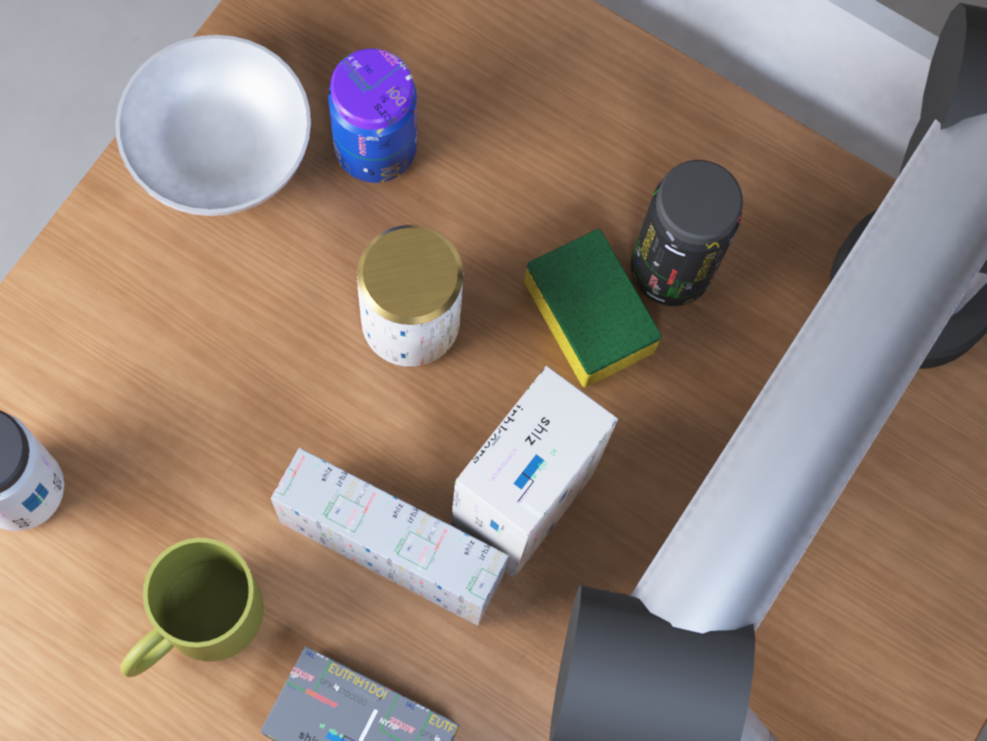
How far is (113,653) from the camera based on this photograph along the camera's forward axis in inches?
47.45

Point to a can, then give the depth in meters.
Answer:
(410, 295), 1.175 meters

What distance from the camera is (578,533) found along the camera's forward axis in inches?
48.99

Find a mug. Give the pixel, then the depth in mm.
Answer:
[197, 605], 1213 mm

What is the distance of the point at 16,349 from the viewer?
4.151 ft

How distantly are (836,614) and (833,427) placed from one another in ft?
0.880

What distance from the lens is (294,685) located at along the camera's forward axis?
3.802ft

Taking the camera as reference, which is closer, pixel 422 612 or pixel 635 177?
pixel 422 612

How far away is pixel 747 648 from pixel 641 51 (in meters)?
0.560

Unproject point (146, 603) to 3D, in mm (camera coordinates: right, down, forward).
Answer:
(-232, 156, 1135)

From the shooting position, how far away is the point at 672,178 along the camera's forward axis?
3.842ft

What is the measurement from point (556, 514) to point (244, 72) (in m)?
0.428

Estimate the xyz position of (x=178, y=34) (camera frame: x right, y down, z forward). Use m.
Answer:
(-0.404, -0.431, 2.175)

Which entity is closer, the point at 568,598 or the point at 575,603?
the point at 575,603

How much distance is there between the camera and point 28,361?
126.3 cm

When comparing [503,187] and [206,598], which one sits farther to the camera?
[503,187]

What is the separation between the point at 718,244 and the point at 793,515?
0.805 feet

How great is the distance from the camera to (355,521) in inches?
45.35

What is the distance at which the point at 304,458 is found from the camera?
1.163 metres
